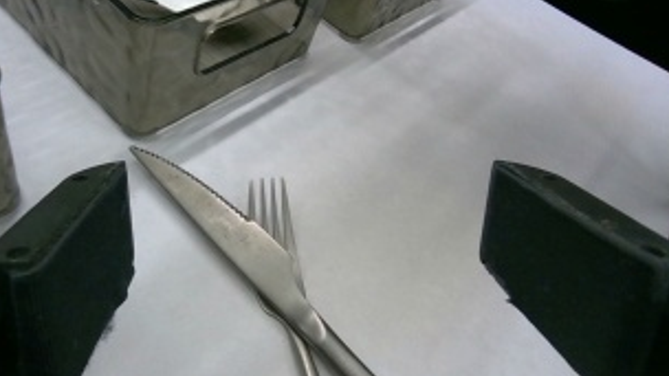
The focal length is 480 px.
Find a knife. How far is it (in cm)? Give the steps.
Location: (251, 249)
Endpoints: (259, 293), (290, 265)
Span in the image = √((290 - 259)² + (293 - 265)²) = 42 px
Actual span ≈ 1.8 cm
Distance = focal length · actual span / span in the image = 480 · 1.8 / 42 = 20.6 cm
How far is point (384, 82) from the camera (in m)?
0.339
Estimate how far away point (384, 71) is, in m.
0.346
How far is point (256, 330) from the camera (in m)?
0.204
